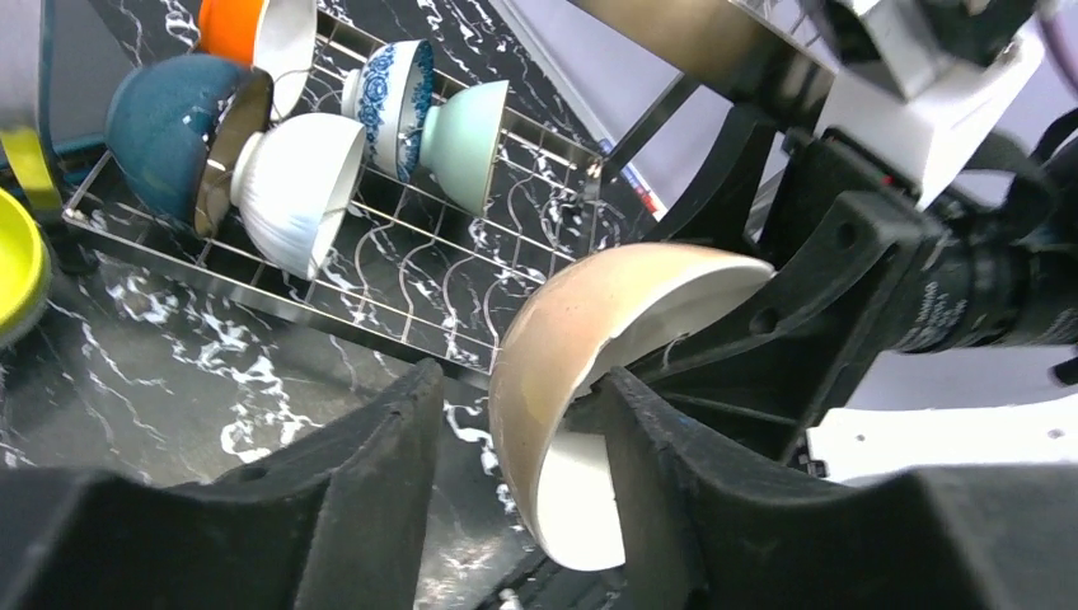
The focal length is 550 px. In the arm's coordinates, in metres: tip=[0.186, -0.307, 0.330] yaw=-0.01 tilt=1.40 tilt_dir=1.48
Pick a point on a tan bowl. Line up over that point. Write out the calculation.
Tan bowl: at (634, 298)
Where the gripper would land: (323, 522)
Error right in the image ≈ 0.029 m
Error up in the image ≈ 0.024 m
Image right, in the arm's axes = (cos(yaw), sin(yaw)) = (cos(-0.01), sin(-0.01)) = (1.000, -0.010)
Image up, in the arm's axes = (-sin(yaw), cos(yaw)) = (0.010, 1.000)
Move = error right × image right + error up × image up = 0.029 × (1.000, -0.010) + 0.024 × (0.010, 1.000) = (0.029, 0.024) m
Target = tip + move = (0.186, -0.307) + (0.029, 0.024) = (0.215, -0.283) m
Length of the move = √(0.029² + 0.024²) = 0.038 m
Lined up before moving (within 0.02 m)? 0.038 ≥ 0.02, so no
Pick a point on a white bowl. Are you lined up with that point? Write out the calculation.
White bowl: at (301, 159)
Where the gripper would land: (323, 522)
Error right in the image ≈ -0.071 m
Error up in the image ≈ 0.194 m
Image right, in the arm's axes = (cos(yaw), sin(yaw)) = (cos(-0.01), sin(-0.01)) = (1.000, -0.010)
Image up, in the arm's axes = (-sin(yaw), cos(yaw)) = (0.010, 1.000)
Move = error right × image right + error up × image up = -0.071 × (1.000, -0.010) + 0.194 × (0.010, 1.000) = (-0.069, 0.195) m
Target = tip + move = (0.186, -0.307) + (-0.069, 0.195) = (0.117, -0.112) m
Length of the move = √((-0.069)² + 0.195²) = 0.207 m
Lined up (within 0.02 m)? 0.207 ≥ 0.02, so no
